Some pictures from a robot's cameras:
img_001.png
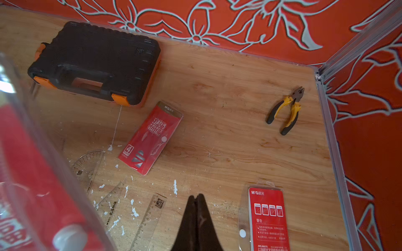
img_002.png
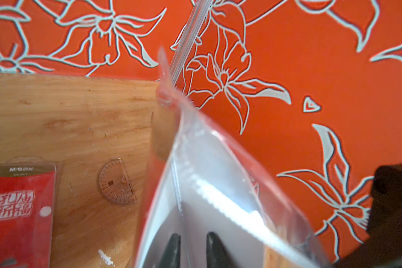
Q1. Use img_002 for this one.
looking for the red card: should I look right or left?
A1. Left

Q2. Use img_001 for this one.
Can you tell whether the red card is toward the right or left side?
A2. Right

